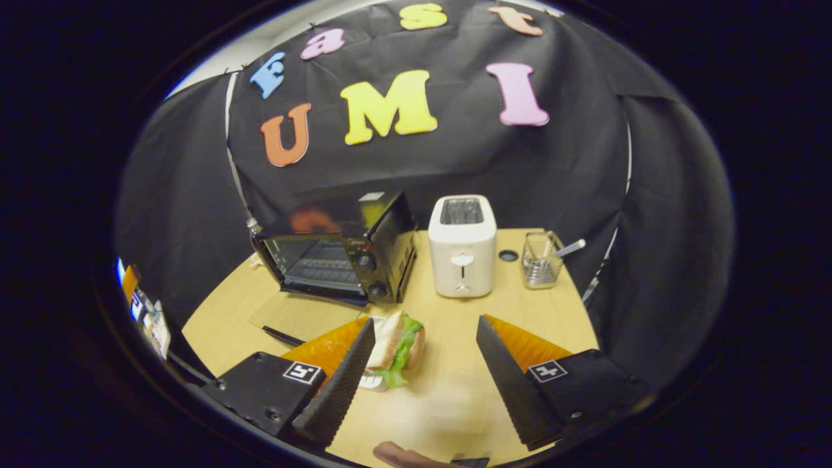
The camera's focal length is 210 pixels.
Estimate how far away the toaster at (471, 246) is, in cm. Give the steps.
Actual span ≈ 12.3 cm
Edge pixels: (429, 246), (495, 246)
Span in pixels = 495 − 429 = 66 px
Depth = focal length × actual span / span in pixels = 210 × 12.3 / 66 = 39.1 cm
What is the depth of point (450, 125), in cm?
61.0
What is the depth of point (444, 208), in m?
0.505
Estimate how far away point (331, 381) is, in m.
0.064
